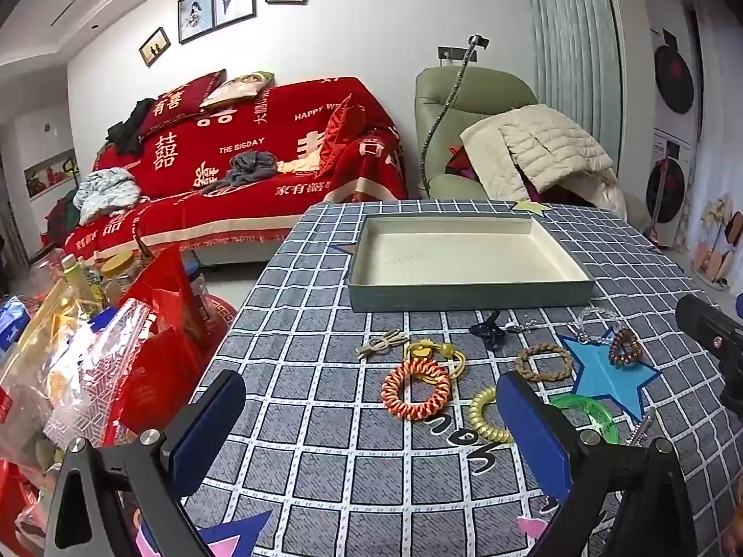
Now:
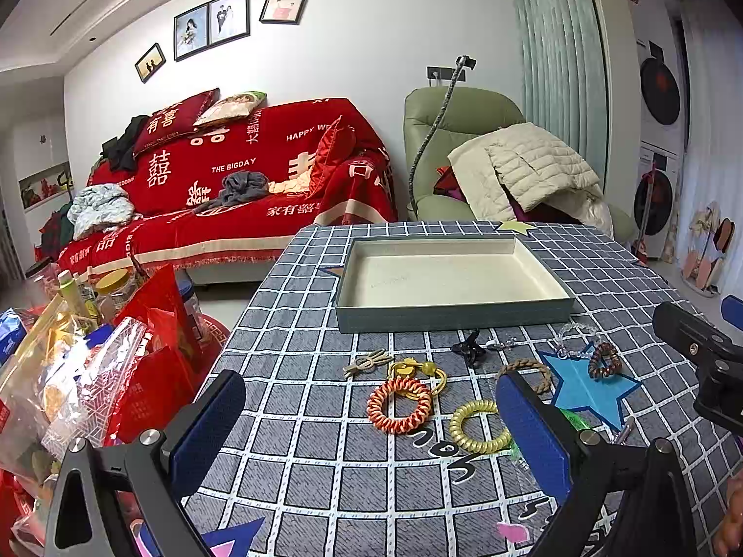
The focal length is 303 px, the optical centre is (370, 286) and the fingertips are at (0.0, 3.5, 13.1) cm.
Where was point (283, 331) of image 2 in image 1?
[292, 310]
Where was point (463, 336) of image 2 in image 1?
[482, 316]
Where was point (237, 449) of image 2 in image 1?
[243, 436]
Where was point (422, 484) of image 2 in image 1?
[439, 475]
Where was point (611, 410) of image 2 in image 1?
[631, 400]
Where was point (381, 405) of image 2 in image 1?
[396, 389]
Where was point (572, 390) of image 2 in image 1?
[593, 377]
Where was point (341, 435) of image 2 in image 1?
[354, 422]
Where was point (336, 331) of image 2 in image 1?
[349, 310]
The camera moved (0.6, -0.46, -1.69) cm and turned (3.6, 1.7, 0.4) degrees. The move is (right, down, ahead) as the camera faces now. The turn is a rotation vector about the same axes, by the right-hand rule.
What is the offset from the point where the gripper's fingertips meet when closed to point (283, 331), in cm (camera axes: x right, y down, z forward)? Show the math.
Same point in image 1: (292, 310)
Lens distortion: small
Without the rotation = (292, 310) rotated by (-3.6, -1.7, -0.4) degrees = (282, 330)
Shift in x = 282 - 283 = -1 px, too small to triangulate
Depth by eye ≈ 35.0 cm
Right of the camera ≈ -10.4 cm
Down from the camera ≈ 5.5 cm
From the fingertips = (right, down, depth) - fingertips = (-10.4, 5.5, 35.0) - (0.0, 3.5, 13.1) = (-10.4, 2.0, 21.9) cm
Between the fingers? no
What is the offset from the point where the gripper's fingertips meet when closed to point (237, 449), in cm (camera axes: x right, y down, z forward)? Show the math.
Same point in image 1: (243, 436)
Lens distortion: too large to triangulate
Depth by eye ≈ 20.8 cm
Right of the camera ≈ -11.1 cm
Down from the camera ≈ 13.6 cm
From the fingertips = (right, down, depth) - fingertips = (-11.1, 13.6, 20.8) - (0.0, 3.5, 13.1) = (-11.1, 10.1, 7.7) cm
Between the fingers? no
